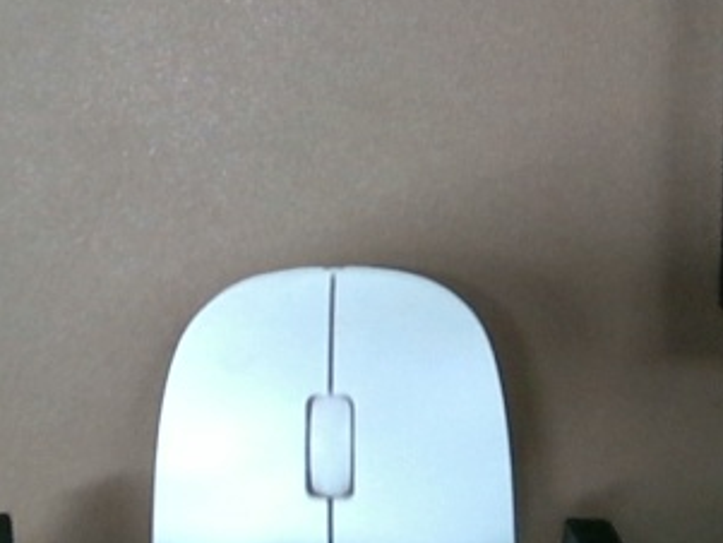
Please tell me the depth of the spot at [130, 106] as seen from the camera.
161 mm
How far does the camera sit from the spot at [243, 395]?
148 mm
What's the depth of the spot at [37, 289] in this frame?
165 mm
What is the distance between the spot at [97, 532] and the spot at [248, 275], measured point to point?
53 mm
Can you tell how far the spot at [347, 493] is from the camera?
147 mm
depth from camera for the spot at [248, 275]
163 mm
